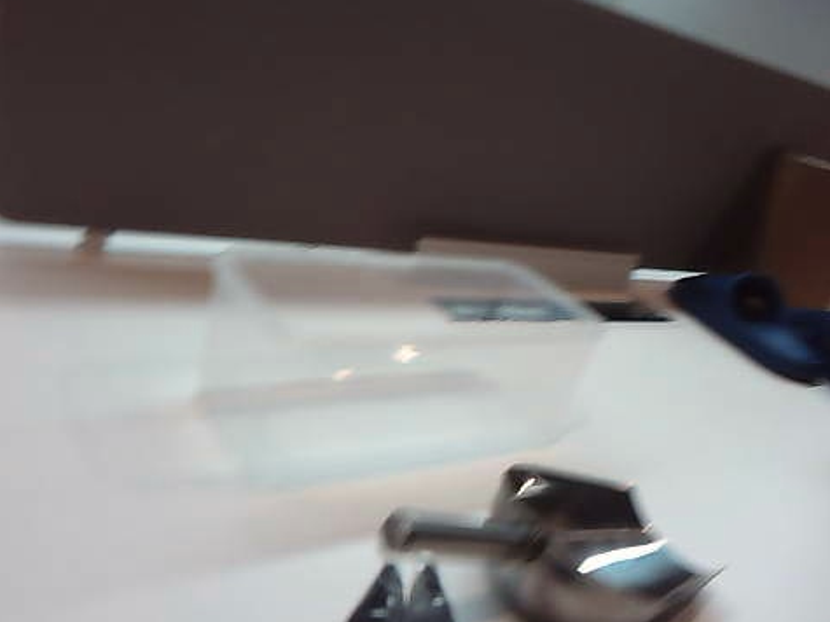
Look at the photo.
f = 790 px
Euclidean distance, fingertips → the box at pixel [385, 359]? 0.26 metres
